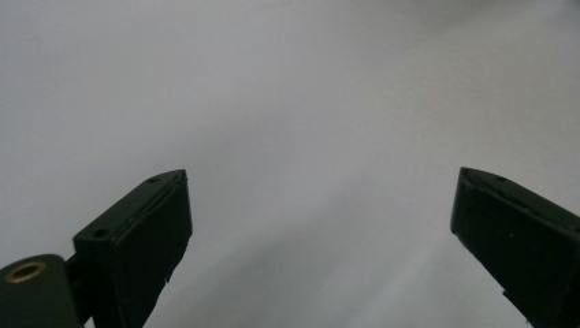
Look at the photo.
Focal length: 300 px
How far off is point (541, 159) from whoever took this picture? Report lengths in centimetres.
About 18 centimetres.
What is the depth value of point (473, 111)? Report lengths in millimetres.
Roughly 201 millimetres from the viewpoint.
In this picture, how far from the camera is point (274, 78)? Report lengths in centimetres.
I'd estimate 21 centimetres.
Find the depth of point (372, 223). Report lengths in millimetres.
Looks like 150 millimetres.
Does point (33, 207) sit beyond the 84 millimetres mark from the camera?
yes
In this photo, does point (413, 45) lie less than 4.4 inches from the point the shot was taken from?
no
